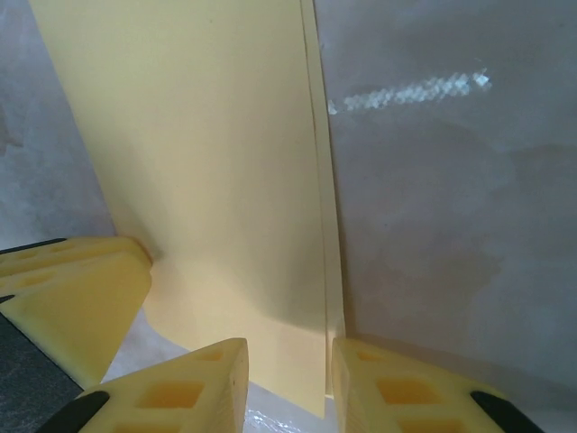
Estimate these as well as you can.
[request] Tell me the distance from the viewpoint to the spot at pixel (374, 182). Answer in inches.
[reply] 3 inches
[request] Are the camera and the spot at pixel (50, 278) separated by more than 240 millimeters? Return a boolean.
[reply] False
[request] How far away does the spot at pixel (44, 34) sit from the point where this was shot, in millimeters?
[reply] 115 millimeters
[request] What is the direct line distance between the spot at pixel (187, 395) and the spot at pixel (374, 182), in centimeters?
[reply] 6 centimeters
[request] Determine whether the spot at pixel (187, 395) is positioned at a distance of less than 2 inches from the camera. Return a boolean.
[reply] False
